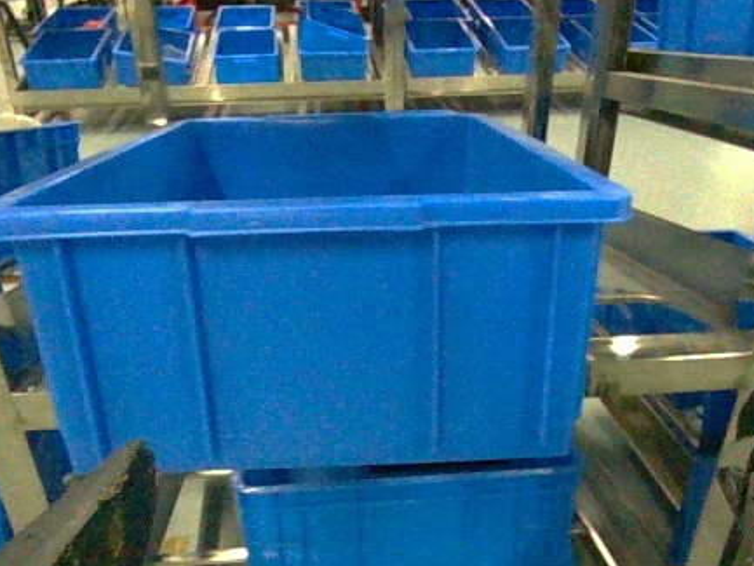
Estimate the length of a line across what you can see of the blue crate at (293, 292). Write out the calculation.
Physical size ≈ 31.3 cm
Opposite edges: (29, 302), (595, 281)
Apparent size = √((595 - 29)² + (302 - 281)²) = 566 px
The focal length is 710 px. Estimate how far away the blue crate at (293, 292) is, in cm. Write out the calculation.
Depth = focal length · physical size / apparent size = 710 · 31.3 / 566 = 39.3 cm
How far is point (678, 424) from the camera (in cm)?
108.1
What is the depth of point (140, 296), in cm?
38.2
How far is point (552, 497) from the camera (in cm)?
85.0
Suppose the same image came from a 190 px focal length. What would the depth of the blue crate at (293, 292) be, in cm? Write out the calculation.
Depth = focal length · physical size / apparent size = 190 · 31.3 / 566 = 10.5 cm
